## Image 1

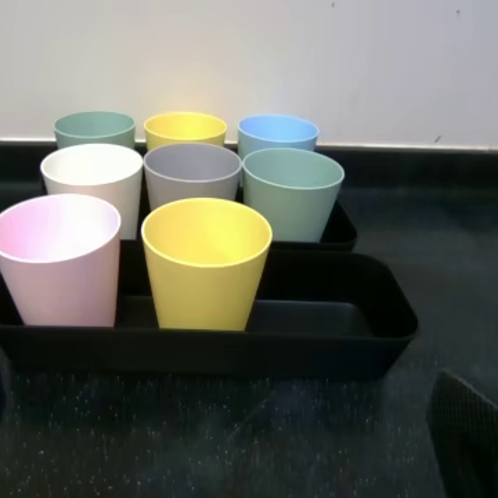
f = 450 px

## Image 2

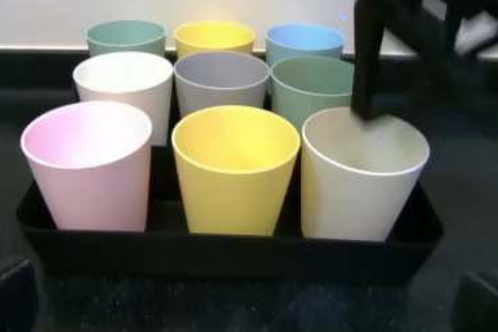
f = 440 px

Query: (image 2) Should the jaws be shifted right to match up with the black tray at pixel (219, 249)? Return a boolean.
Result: False
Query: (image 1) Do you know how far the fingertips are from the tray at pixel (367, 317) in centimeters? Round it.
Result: 26 cm
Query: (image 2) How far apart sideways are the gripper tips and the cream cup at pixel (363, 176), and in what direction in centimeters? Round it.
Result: Right by 7 cm
